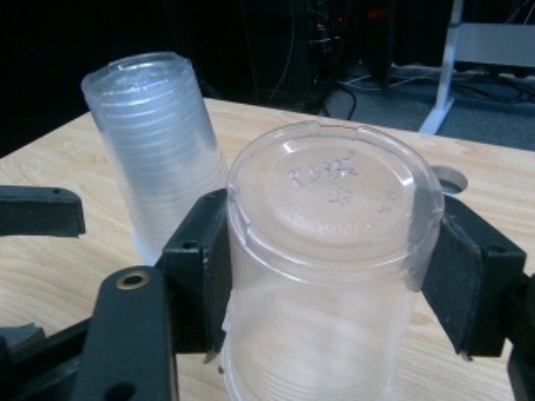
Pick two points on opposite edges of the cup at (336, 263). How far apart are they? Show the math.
Physical size ≈ 4.3 cm
Opposite edges: (232, 260), (426, 266)
Size in the image = √((426 - 232)² + (266 - 260)²) = 194 px
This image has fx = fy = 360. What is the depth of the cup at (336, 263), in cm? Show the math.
Distance from the camera = focal length × physical size / size in the image = 360 × 4.3 / 194 = 8.0 cm
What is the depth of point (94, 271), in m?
0.323
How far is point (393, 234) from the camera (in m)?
0.077
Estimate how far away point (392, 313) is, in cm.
8.3
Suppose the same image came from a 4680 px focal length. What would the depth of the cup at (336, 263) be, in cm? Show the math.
Distance from the camera = focal length × physical size / size in the image = 4680 × 4.3 / 194 = 103.7 cm
